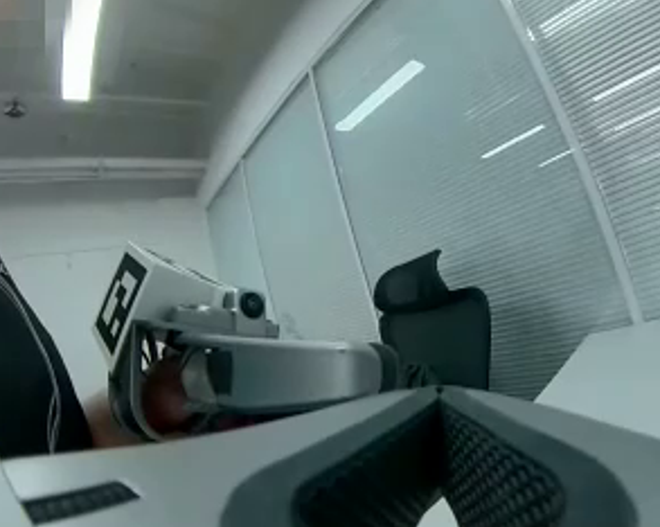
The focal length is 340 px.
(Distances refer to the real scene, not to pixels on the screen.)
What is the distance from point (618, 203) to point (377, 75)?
1166 millimetres

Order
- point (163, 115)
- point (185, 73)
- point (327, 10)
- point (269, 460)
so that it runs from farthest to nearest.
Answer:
1. point (163, 115)
2. point (185, 73)
3. point (327, 10)
4. point (269, 460)

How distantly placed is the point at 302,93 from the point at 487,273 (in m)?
1.509

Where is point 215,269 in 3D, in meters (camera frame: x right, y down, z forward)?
(-1.176, 0.066, 3.626)

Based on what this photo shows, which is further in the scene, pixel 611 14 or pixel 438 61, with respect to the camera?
pixel 438 61

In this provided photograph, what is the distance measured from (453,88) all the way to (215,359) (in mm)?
1265

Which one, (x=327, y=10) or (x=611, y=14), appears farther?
(x=327, y=10)

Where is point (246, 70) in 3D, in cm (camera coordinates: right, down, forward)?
(-72.7, -147.0, 252.8)

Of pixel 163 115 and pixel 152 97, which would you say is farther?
pixel 163 115

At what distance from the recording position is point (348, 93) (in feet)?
5.230

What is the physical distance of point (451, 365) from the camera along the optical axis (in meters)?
0.973

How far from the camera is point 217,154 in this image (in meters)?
3.176

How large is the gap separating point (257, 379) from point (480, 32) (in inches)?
51.61

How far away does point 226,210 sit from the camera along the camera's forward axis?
3143mm

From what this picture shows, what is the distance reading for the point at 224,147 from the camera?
3019 millimetres

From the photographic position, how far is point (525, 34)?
2.710ft

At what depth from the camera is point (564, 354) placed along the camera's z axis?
2.991 ft

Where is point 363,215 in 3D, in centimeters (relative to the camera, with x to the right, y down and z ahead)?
(15.3, -22.8, 160.8)

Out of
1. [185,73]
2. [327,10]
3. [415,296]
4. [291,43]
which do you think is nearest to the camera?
[415,296]

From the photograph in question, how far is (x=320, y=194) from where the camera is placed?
1.869 m

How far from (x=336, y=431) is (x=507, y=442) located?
0.047 m

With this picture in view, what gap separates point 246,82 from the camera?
2.529 metres

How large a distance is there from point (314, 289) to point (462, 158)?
3.996ft
